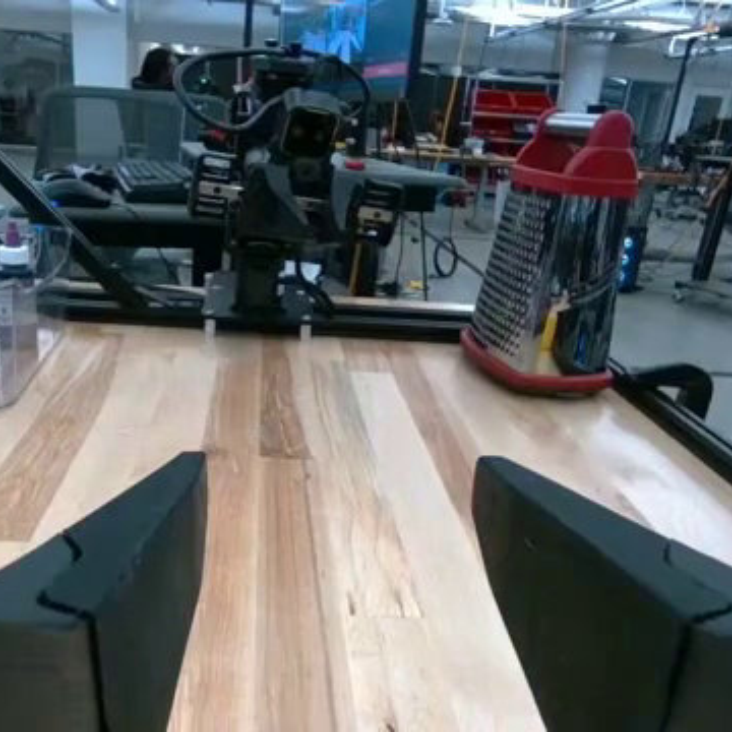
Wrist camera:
Before I pick it up, is the grater wider than 28cm? Answer: no
Longest side of the grater — how long? In centimetres, please. Answer: Approximately 25.4cm.
How far away does the grater sit from the point where this was shot? In centimetres, please. Answer: Its depth is about 60.6cm.
